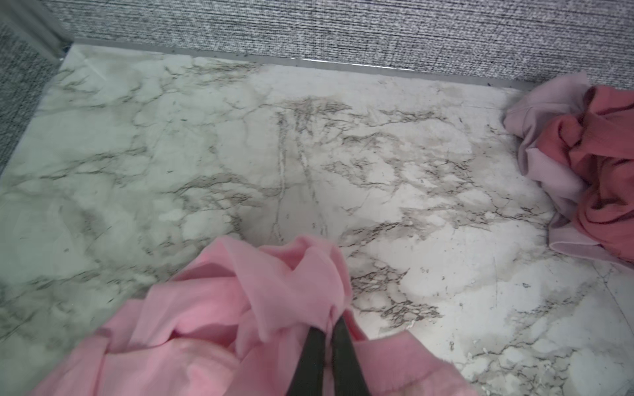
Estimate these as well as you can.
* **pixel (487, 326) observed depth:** 24.8 centimetres
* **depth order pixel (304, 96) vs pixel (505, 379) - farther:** pixel (304, 96)
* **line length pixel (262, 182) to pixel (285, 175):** 3.0 centimetres
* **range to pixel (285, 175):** 28.9 centimetres
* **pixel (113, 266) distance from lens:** 24.9 centimetres
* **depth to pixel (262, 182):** 28.5 centimetres
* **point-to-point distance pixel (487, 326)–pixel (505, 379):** 4.8 centimetres
